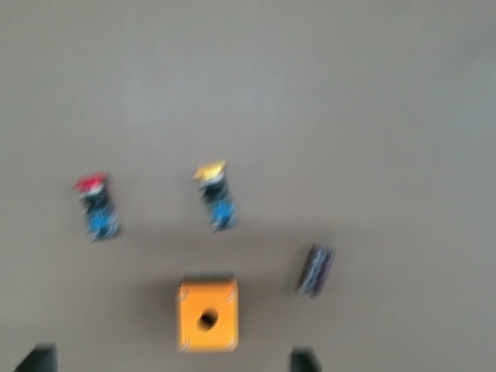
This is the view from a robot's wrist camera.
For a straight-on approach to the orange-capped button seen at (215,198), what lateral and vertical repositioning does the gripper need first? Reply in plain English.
Getting the TCP in line with the orange-capped button seen at (215,198) takes 3.0 cm to the right and 4.0 cm up.
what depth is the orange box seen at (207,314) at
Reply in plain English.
The camera sees the orange box seen at (207,314) at a depth of 51.3 cm.
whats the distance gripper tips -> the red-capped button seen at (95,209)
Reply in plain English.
The gap from the gripper tips to the red-capped button seen at (95,209) is around 37.3 cm.
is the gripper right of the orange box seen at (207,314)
no
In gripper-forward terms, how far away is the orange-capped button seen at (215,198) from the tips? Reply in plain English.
Along where the gripper points, the separation between its tips and the orange-capped button seen at (215,198) is 35.5 cm.
